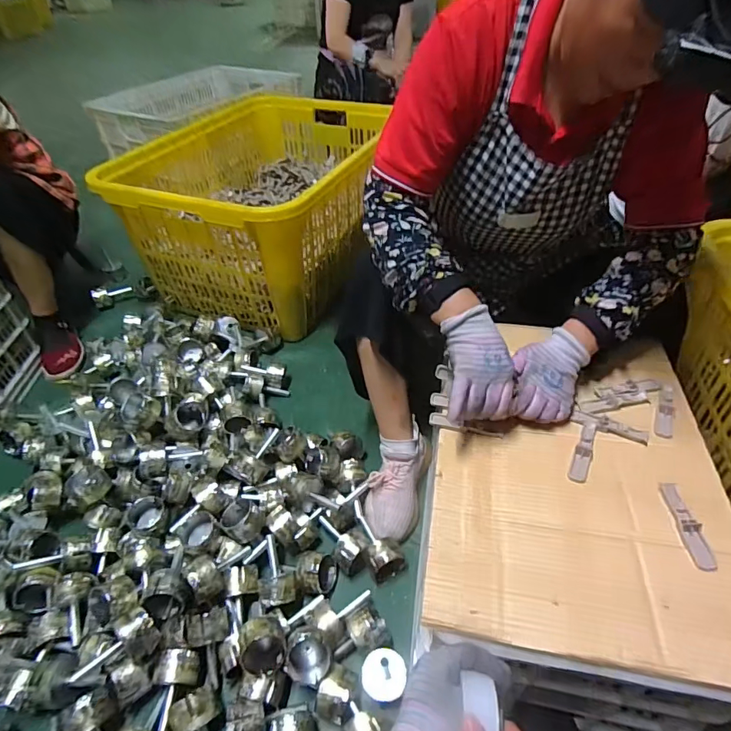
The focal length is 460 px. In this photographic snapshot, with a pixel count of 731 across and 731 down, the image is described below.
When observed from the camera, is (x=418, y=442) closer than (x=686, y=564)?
No

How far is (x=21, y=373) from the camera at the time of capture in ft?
3.659

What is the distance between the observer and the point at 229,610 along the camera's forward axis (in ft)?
2.251

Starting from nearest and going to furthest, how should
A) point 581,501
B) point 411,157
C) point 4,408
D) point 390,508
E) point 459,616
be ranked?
point 459,616, point 581,501, point 411,157, point 390,508, point 4,408

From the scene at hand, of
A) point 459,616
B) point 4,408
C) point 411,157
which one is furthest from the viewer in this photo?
point 4,408

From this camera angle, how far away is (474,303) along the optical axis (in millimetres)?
599

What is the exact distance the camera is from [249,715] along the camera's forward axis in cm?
59.9

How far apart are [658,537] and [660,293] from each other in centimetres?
32.5

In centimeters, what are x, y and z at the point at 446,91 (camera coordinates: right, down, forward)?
(10.3, -34.9, 58.1)

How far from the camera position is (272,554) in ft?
2.499

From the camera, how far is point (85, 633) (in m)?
0.695

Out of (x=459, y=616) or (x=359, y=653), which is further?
(x=359, y=653)

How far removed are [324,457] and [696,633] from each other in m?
0.583

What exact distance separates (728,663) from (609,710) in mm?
186

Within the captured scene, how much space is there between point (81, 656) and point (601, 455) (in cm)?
78.2

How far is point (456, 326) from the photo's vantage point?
1.928 feet

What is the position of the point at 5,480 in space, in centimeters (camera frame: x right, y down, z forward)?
(-81.9, 26.1, 103.8)

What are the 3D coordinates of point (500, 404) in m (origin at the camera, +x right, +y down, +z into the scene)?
(0.170, 0.049, 0.575)

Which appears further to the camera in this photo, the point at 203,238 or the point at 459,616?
the point at 203,238

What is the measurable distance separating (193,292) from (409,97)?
2.788 ft

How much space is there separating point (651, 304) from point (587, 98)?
284 millimetres

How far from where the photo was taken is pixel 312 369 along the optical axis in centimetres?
117.2

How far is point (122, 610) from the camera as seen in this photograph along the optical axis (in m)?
0.668
